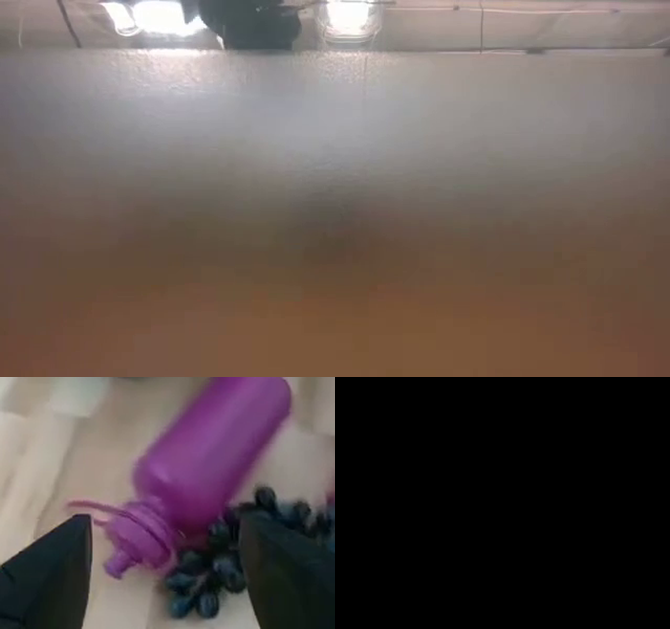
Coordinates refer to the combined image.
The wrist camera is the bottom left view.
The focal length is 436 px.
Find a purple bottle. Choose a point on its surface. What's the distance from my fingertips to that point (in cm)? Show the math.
Where the fingertips would meet: at (169, 529), depth: about 11.0 cm
Purple bottle: at (213, 456), depth: about 30.5 cm
Forward = object depth - fingertip depth = 30.5 - 11.0 = 19.5 cm
Right of the fingertips: about 4.9 cm
Down from the fingertips: about -1.7 cm
Distance = sqrt(forward^2 + right^2 + down^2) = sqrt(19.5^2 + 4.9^2 + (-1.7)^2) = 20.2 cm
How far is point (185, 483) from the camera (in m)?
0.293
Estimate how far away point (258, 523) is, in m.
0.097
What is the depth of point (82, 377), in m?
0.412
